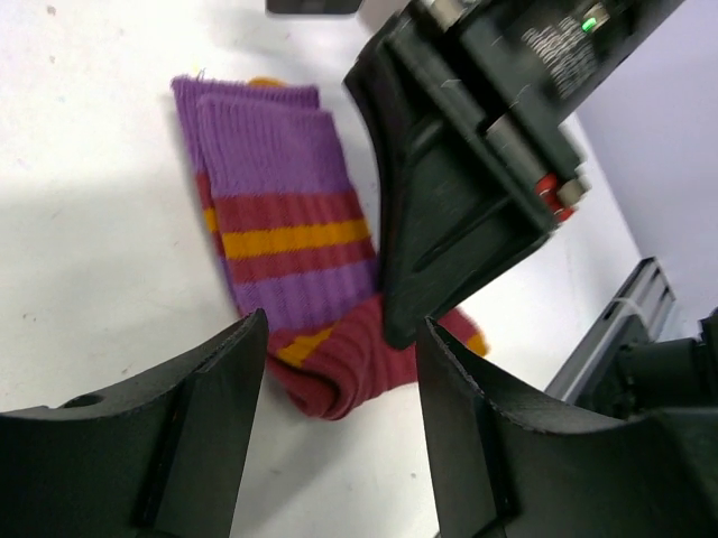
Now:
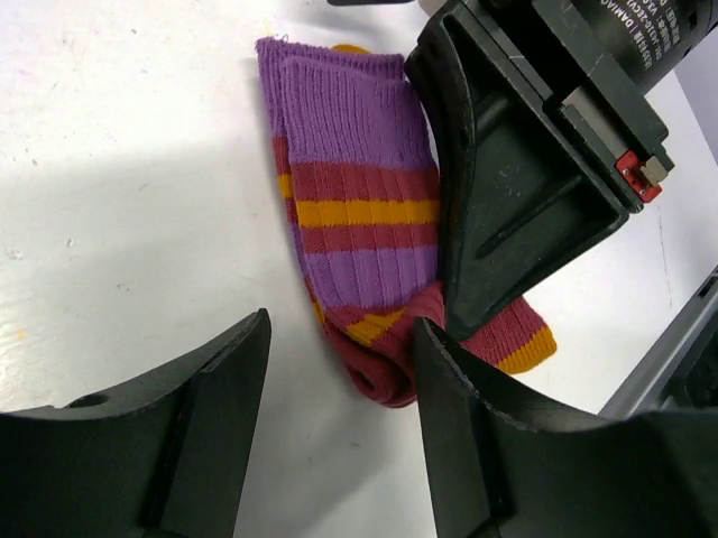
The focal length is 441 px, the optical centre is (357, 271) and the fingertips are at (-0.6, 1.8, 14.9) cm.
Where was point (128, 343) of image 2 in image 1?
[32, 375]
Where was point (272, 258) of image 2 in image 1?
[195, 287]
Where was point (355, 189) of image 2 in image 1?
[278, 218]
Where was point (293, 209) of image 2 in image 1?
[220, 242]
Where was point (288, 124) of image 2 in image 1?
[209, 160]
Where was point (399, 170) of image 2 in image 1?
[321, 195]
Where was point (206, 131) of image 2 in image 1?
[126, 162]
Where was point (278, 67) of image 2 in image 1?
[195, 105]
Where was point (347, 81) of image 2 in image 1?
[264, 114]
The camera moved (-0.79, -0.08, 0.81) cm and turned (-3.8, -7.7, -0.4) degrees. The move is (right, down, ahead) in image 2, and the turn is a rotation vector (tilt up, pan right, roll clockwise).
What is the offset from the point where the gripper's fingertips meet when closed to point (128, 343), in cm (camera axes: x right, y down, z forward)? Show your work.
Match in image 1: (32, 375)
Lens distortion: small, but the parallax is too slight for a reliable depth
Estimated depth ~ 14.1 cm
Right of the camera = (x - centre x) * depth / focal length = (128 - 357) * 14.1 / 441 = -7.3 cm
Down from the camera = (y - centre y) * depth / focal length = (343 - 271) * 14.1 / 441 = 2.3 cm
From the fingertips = (right, down, depth) - fingertips = (-7.3, 2.3, 14.1) - (-0.6, 1.8, 14.9) = (-6.7, 0.5, -0.8) cm
Between the fingers? no
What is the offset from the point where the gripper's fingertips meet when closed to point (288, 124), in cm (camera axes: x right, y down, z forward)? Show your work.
Match in image 1: (209, 160)
Lens distortion: small, but the parallax is too slight for a reliable depth
Estimated depth ~ 17.3 cm
Right of the camera = (x - centre x) * depth / focal length = (288 - 357) * 17.3 / 441 = -2.7 cm
Down from the camera = (y - centre y) * depth / focal length = (124 - 271) * 17.3 / 441 = -5.8 cm
From the fingertips = (right, down, depth) - fingertips = (-2.7, -5.8, 17.3) - (-0.6, 1.8, 14.9) = (-2.1, -7.6, 2.4) cm
Between the fingers? no
